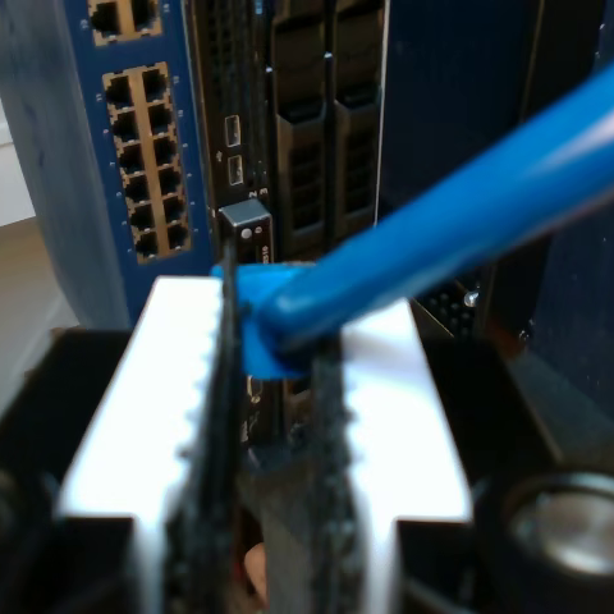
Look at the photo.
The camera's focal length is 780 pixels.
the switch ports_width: 1.0in
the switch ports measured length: 3.4in
